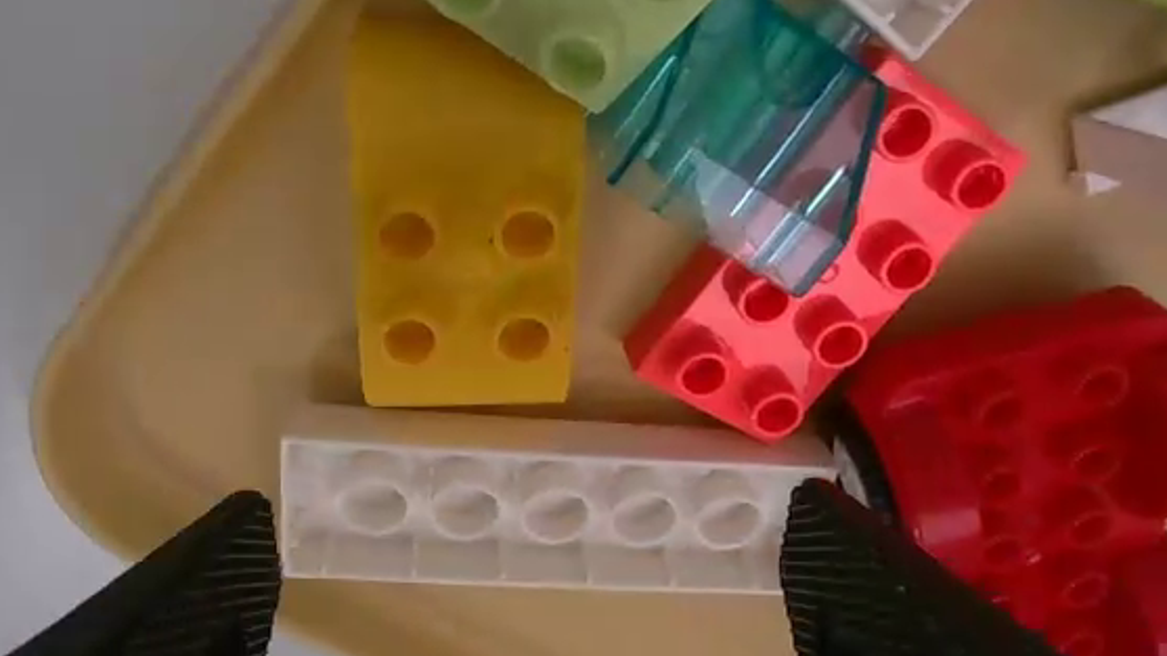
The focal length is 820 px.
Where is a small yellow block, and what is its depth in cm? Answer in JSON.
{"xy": [466, 147], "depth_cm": 11.5}
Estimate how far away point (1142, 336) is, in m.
0.135
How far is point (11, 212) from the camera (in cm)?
13.6
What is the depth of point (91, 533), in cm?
15.8
